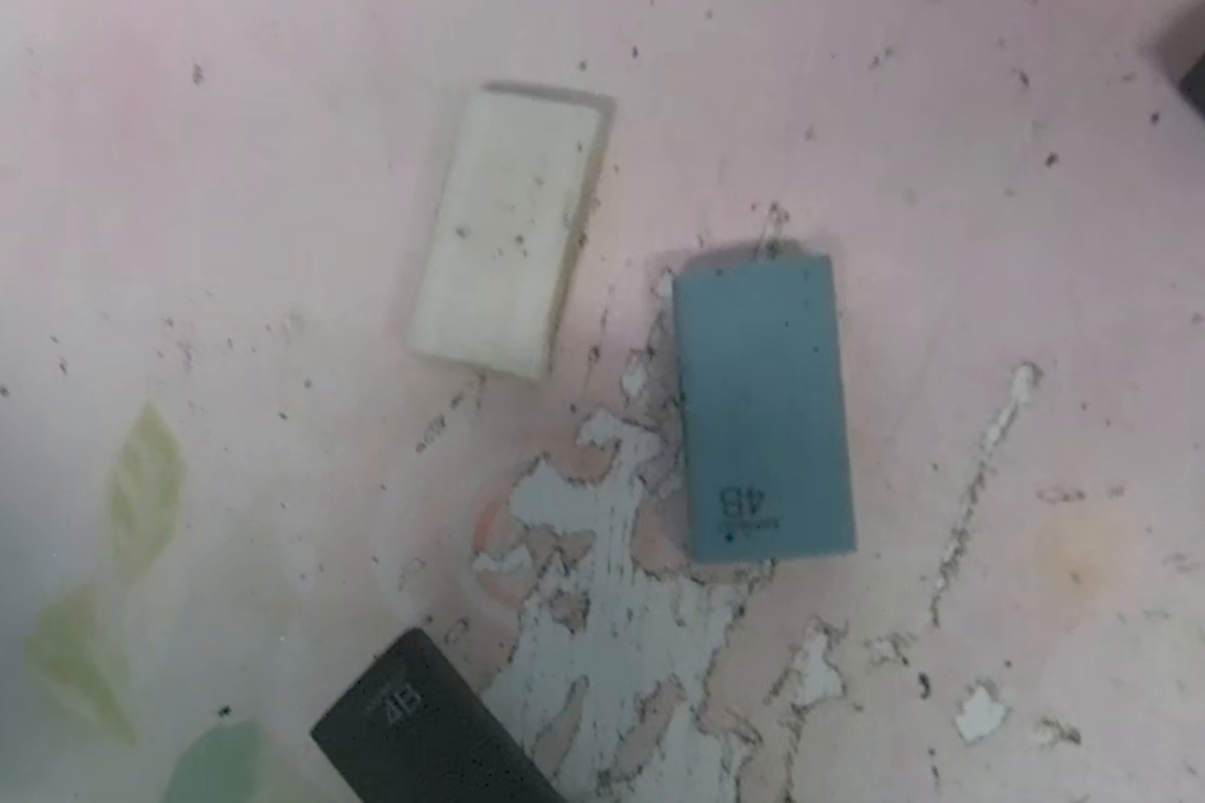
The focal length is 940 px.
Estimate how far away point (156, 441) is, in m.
0.182
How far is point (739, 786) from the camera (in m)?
0.151
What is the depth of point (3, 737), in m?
0.184
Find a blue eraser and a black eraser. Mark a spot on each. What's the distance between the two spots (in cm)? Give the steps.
Blue eraser: pixel (754, 313), depth ≈ 14.8 cm
Black eraser: pixel (417, 746), depth ≈ 15.5 cm
Offset across the image ≈ 8.4 cm
Depth offset = 15.5 − 14.8 = 0.7 cm
Total distance = √(offset across the image² + depth offset²) = √(8.4² + 0.7²) = 8.4 cm
